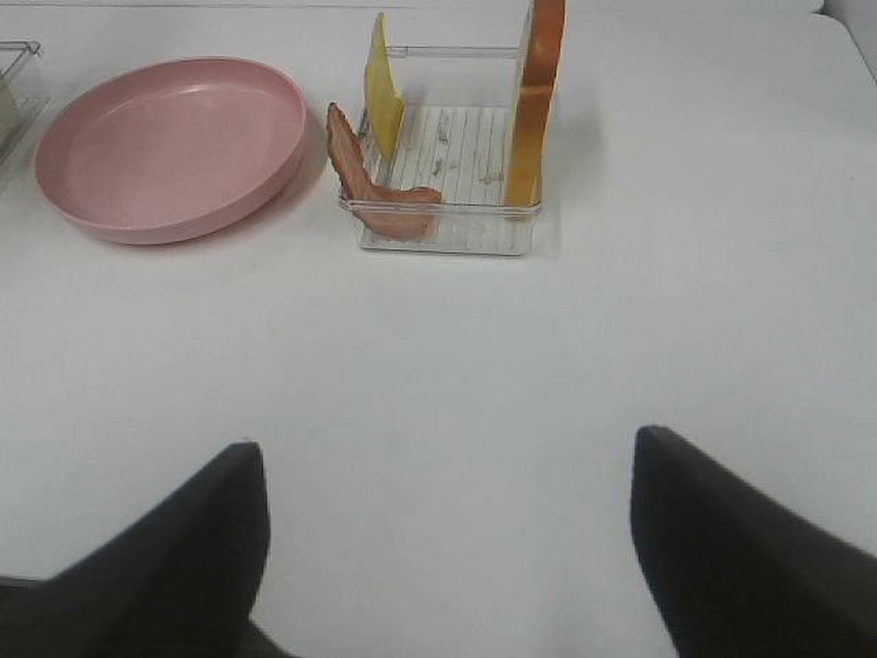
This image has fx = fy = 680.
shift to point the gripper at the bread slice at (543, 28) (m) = right: 0.070, up: 0.079
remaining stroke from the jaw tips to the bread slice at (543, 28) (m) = 0.344
